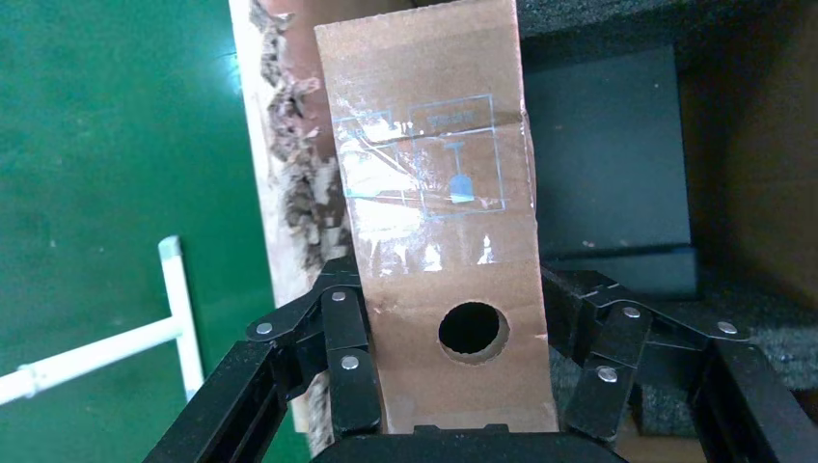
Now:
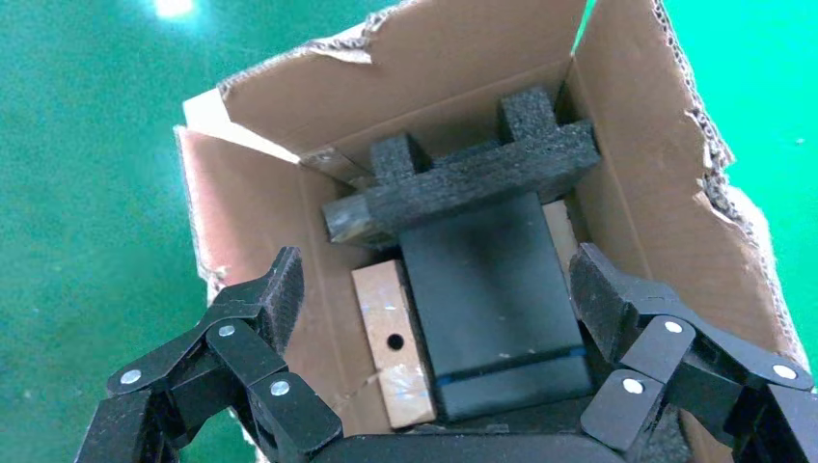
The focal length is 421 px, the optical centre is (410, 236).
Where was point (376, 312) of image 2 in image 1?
hidden
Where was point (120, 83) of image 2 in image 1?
out of view
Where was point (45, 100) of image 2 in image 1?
out of view
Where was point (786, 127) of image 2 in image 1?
out of view
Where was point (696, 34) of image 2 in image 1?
out of view
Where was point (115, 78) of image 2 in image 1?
out of view
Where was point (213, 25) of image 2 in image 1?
out of view
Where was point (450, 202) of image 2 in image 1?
out of view
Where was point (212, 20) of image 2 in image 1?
out of view
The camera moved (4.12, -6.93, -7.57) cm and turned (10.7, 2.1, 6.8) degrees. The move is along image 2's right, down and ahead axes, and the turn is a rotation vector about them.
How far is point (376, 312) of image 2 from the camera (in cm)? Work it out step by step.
Match in image 1: hidden, so can't triangulate
Estimated depth ≈ 39.9 cm
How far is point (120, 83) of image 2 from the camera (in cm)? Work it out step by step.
Match in image 1: out of view, so can't triangulate
Estimated depth ≈ 50.5 cm
